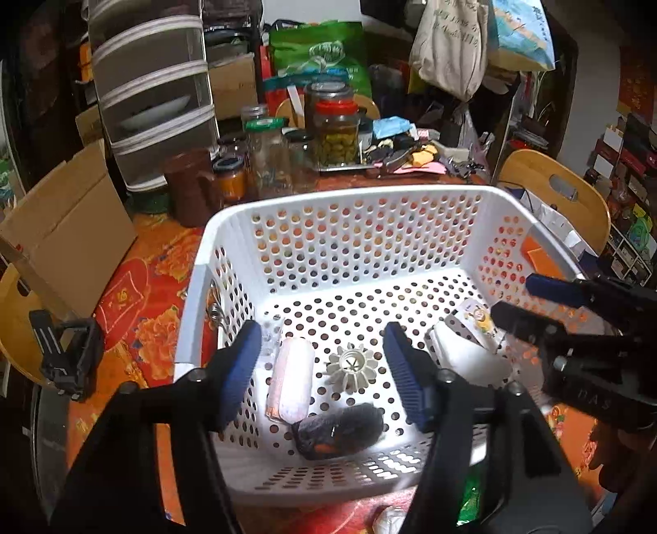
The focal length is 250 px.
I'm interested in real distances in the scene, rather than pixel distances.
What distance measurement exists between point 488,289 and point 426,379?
25.1cm

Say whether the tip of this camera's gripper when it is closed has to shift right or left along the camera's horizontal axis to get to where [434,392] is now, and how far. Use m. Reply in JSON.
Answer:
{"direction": "right", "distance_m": 0.036}

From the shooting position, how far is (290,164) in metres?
0.393

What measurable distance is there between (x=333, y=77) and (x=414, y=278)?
829 mm

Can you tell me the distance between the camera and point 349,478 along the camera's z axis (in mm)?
97

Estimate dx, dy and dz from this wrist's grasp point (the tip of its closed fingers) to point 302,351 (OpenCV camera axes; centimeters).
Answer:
(-1.6, 4.2, 7.7)

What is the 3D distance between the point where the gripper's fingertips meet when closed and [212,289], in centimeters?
8.1

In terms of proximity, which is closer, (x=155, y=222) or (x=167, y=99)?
(x=167, y=99)

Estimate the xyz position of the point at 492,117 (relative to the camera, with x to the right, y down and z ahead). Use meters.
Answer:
(0.654, -0.552, 0.690)

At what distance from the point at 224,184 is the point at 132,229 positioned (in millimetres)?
195

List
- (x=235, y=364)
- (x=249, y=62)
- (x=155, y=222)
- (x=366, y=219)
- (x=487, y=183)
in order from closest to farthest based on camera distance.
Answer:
(x=235, y=364), (x=366, y=219), (x=155, y=222), (x=487, y=183), (x=249, y=62)

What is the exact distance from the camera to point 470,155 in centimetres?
68.5

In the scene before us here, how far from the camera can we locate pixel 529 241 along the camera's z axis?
0.624 feet

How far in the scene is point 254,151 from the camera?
0.358 meters

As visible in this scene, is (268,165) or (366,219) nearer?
(366,219)

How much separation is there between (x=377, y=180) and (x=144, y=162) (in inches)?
17.98

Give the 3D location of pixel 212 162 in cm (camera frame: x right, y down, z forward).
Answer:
(-20.5, -18.6, 42.0)

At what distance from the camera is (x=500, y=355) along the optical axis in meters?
0.197

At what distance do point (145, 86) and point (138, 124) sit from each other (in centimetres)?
9.4

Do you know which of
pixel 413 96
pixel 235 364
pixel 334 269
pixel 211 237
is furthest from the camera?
pixel 413 96

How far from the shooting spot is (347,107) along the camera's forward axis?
1.391 feet

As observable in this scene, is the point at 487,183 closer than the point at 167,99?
No

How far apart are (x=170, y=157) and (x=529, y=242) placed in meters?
0.541

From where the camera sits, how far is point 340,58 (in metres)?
0.710

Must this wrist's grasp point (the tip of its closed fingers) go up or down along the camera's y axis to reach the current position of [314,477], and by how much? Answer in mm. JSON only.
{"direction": "down", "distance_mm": 92}

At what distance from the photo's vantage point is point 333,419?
0.509 feet

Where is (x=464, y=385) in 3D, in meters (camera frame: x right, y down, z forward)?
(0.046, 0.040, 0.065)
